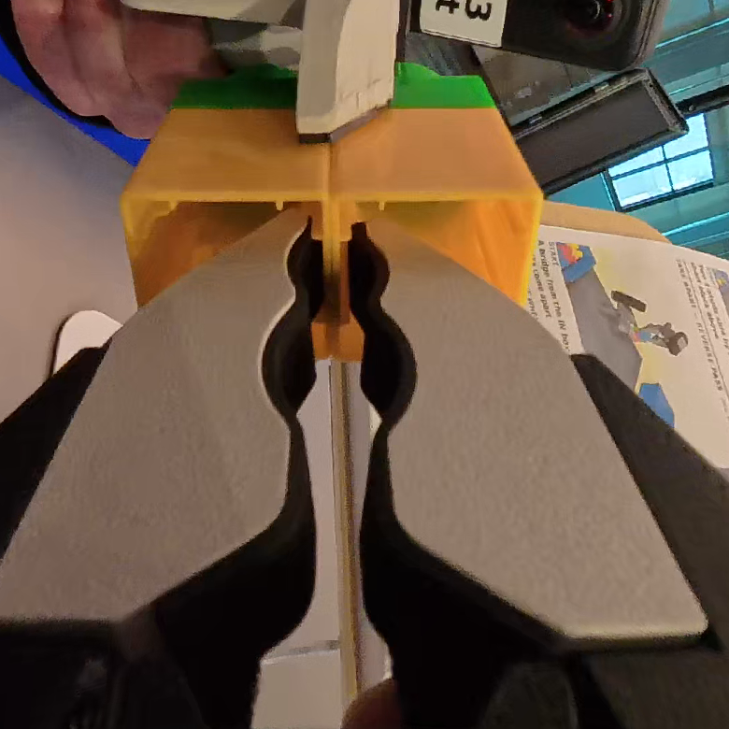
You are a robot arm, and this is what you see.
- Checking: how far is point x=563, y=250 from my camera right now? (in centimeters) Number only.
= 44.1
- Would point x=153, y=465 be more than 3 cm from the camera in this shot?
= yep
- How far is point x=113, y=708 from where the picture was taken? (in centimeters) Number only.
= 6.3
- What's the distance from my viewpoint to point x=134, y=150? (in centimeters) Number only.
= 48.3
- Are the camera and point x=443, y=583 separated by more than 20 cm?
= nope
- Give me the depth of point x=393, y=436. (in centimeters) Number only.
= 8.5
